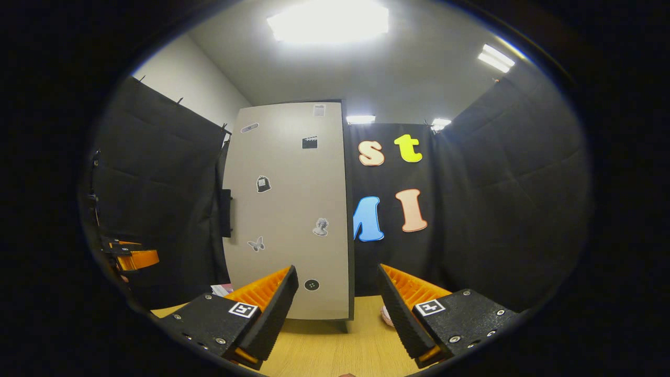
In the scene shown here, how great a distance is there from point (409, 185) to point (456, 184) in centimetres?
31.2

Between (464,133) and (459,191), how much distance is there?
420mm

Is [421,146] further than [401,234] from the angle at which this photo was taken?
Yes

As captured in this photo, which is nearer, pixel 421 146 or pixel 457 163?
pixel 457 163

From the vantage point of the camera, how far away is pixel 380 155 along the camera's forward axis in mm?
1052

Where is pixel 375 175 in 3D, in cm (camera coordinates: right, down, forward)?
(24.1, -11.7, 100.9)

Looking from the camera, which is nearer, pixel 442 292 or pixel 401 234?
pixel 442 292

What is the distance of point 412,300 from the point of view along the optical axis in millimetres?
83

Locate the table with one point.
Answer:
(335, 345)

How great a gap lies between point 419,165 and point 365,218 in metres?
0.54

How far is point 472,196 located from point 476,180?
0.331 feet

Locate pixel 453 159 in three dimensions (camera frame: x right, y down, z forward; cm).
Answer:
(75.4, -24.2, 87.6)

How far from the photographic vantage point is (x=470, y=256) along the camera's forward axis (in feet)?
2.02

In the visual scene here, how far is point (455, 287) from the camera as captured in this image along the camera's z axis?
2.104 ft

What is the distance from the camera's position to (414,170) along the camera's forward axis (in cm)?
100.2

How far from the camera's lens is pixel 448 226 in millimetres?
822

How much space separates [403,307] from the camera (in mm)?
76

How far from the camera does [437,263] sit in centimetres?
80.6
